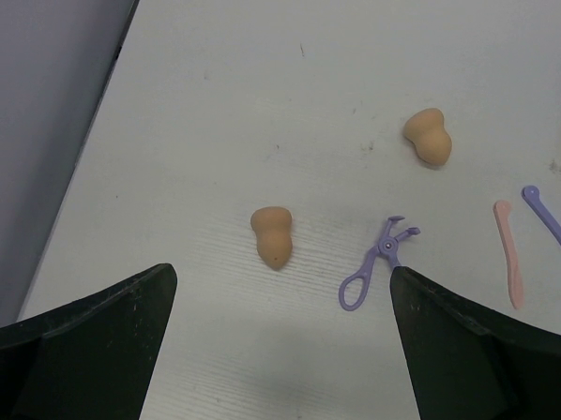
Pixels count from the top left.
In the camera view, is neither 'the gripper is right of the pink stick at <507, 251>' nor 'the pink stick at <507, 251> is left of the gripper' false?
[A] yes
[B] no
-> [B] no
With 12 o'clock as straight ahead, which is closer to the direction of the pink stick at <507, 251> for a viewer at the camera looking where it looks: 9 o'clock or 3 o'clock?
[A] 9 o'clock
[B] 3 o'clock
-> [B] 3 o'clock
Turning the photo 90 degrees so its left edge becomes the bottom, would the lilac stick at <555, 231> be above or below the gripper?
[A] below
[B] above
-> [B] above
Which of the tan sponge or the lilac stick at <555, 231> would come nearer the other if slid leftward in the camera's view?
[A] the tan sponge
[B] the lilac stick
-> [B] the lilac stick
